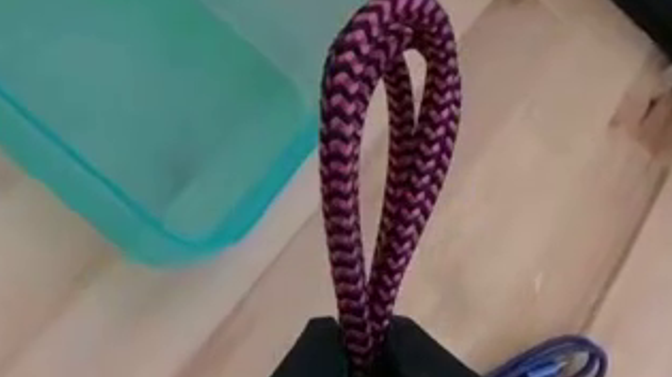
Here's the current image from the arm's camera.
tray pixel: (45, 30)
